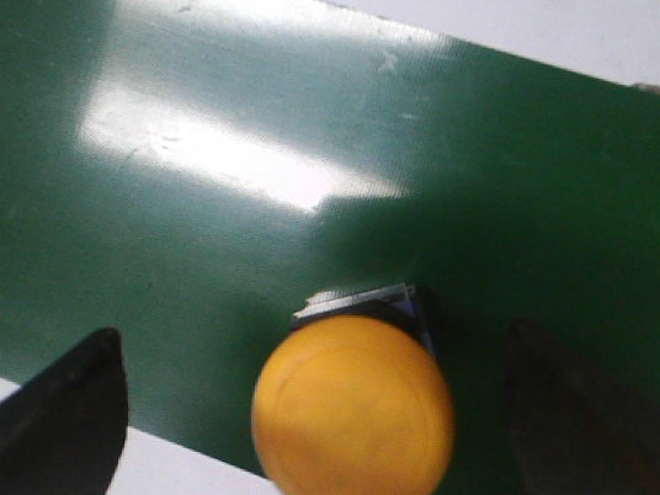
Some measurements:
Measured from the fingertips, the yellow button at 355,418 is 1.0 centimeters away.
